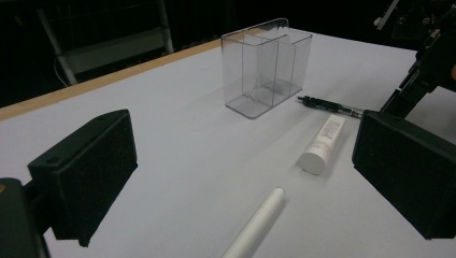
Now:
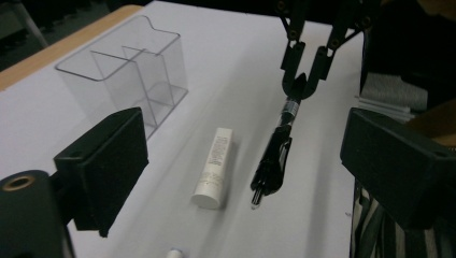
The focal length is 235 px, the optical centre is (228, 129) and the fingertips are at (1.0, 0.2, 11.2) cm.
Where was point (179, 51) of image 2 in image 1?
[307, 48]
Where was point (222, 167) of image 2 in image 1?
[332, 141]
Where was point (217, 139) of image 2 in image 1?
[330, 121]
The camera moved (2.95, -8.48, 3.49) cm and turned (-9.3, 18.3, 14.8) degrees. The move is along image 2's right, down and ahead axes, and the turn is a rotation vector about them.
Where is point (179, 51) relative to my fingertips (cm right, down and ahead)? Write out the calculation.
Same point in image 1: (307, 48)
Lens distortion: small
With the camera's turn undone = (307, 48) rotated by (9.3, -18.3, -14.8) degrees = (204, -2)
Shift in y = -2 - 51 = -53 px
Pixels from centre = -2 - 129 = -131 px
Depth = (focal length * move down - pixels from centre * move ahead) / shift = (235 * (-8.48) - (-131) * 3.49) / (-53) = (-1992.8 - (-457.19)) / (-53) = -1535.61 / (-53) = 29.0 cm
Right of the camera = (x - centre x) * depth / focal length = (179 - 228) * 29.0 / 235 = -6.0 cm
Down from the camera = (y - centre y) * depth / focal length = (51 - 129) * 29.0 / 235 = -9.6 cm
Offset = (right, down, depth) - fingertips = (-6.0, -9.6, 29.0) - (1.0, 0.2, 11.2) = (-7.0, -9.8, 17.8) cm
Between the fingers? no
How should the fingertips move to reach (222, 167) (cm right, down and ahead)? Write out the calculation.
Same point in image 1: (332, 141)
Lens distortion: small
With the camera's turn undone = (332, 141) rotated by (9.3, -18.3, -14.8) degrees = (247, 88)
Shift in y = 88 - 167 = -79 px
Pixels from centre = 88 - 129 = -41 px
Depth = (focal length * move down - pixels from centre * move ahead) / shift = (235 * (-8.48) - (-41) * 3.49) / (-79) = (-1992.8 - (-143.09)) / (-79) = -1849.71 / (-79) = 23.4 cm
Right of the camera = (x - centre x) * depth / focal length = (222 - 228) * 23.4 / 235 = -0.6 cm
Down from the camera = (y - centre y) * depth / focal length = (167 - 129) * 23.4 / 235 = 3.8 cm
Offset = (right, down, depth) - fingertips = (-0.6, 3.8, 23.4) - (1.0, 0.2, 11.2) = (-1.6, 3.6, 12.2) cm
Between the fingers? no
